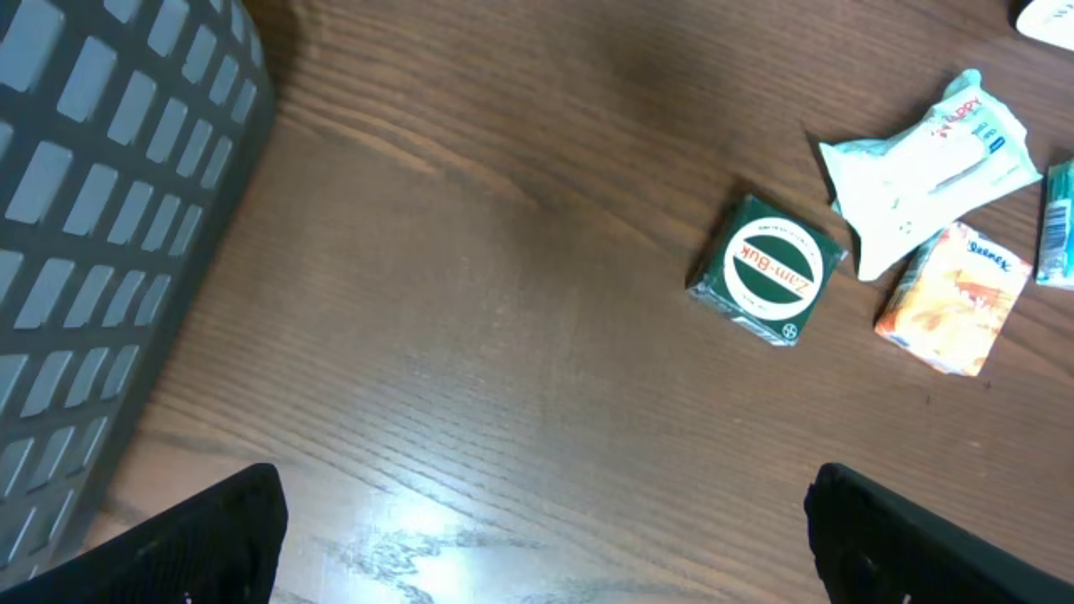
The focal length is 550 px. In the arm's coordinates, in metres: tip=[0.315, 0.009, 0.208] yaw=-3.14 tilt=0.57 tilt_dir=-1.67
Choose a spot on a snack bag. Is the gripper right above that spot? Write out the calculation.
Snack bag: pixel (912, 178)
Spot straight below the gripper: (515, 403)
Gap right in the image ≈ 0.218 m
Gap up in the image ≈ 0.127 m
Image right, in the arm's axes = (cos(yaw), sin(yaw)) = (cos(-3.14), sin(-3.14)) = (-1.000, -0.002)
Image up, in the arm's axes = (-sin(yaw), cos(yaw)) = (0.002, -1.000)
Move = gap right × image right + gap up × image up = 0.218 × (-1.000, -0.002) + 0.127 × (0.002, -1.000) = (-0.218, -0.127) m
Target = tip + move = (0.315, 0.009) + (-0.218, -0.127) = (0.097, -0.118) m
Length of the move = √((-0.218)² + (-0.127)²) = 0.252 m
Lined up (within 0.02 m)? 0.252 ≥ 0.02, so no
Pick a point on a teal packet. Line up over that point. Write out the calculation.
Teal packet: pixel (762, 277)
Spot straight below the gripper: (515, 403)
Gap right in the image ≈ 0.133 m
Gap up in the image ≈ 0.070 m
Image right, in the arm's axes = (cos(yaw), sin(yaw)) = (cos(-3.14), sin(-3.14)) = (-1.000, -0.002)
Image up, in the arm's axes = (-sin(yaw), cos(yaw)) = (0.002, -1.000)
Move = gap right × image right + gap up × image up = 0.133 × (-1.000, -0.002) + 0.070 × (0.002, -1.000) = (-0.133, -0.070) m
Target = tip + move = (0.315, 0.009) + (-0.133, -0.070) = (0.182, -0.061) m
Length of the move = √((-0.133)² + (-0.070)²) = 0.150 m
Lined up to begin with (within 0.02 m)? 0.150 ≥ 0.02, so no
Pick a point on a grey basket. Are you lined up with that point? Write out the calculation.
Grey basket: pixel (136, 91)
Spot straight below the gripper: (515, 403)
Gap right in the image ≈ -0.139 m
Gap up in the image ≈ 0.117 m
Image right, in the arm's axes = (cos(yaw), sin(yaw)) = (cos(-3.14), sin(-3.14)) = (-1.000, -0.002)
Image up, in the arm's axes = (-sin(yaw), cos(yaw)) = (0.002, -1.000)
Move = gap right × image right + gap up × image up = -0.139 × (-1.000, -0.002) + 0.117 × (0.002, -1.000) = (0.139, -0.117) m
Target = tip + move = (0.315, 0.009) + (0.139, -0.117) = (0.454, -0.108) m
Length of the move = √(0.139² + (-0.117)²) = 0.182 m
Lined up (within 0.02 m)? 0.182 ≥ 0.02, so no
